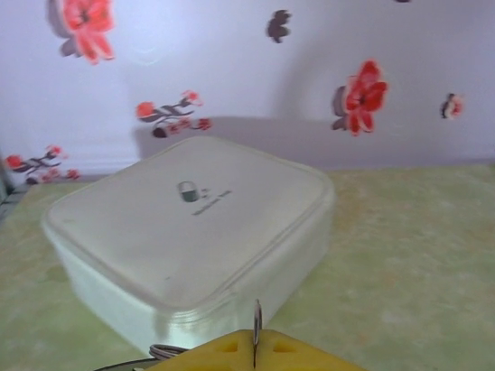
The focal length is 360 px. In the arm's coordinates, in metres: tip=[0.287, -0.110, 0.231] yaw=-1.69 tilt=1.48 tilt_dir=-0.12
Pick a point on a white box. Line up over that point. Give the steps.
White box: at (192, 235)
Going straight down, the gripper lands: below the image
Gap right in the image ≈ -0.056 m
Gap up in the image ≈ 0.194 m
Image right, in the arm's axes = (cos(yaw), sin(yaw)) = (cos(-1.69), sin(-1.69)) = (-0.119, -0.993)
Image up, in the arm's axes = (-sin(yaw), cos(yaw)) = (0.993, -0.119)
Move = gap right × image right + gap up × image up = -0.056 × (-0.119, -0.993) + 0.194 × (0.993, -0.119) = (0.199, 0.033) m
New position = tip + move = (0.287, -0.110) + (0.199, 0.033) = (0.486, -0.077) m
Distance to move = √(0.199² + 0.033²) = 0.202 m
Lined up to begin with (within 0.02 m)? 0.202 ≥ 0.02, so no
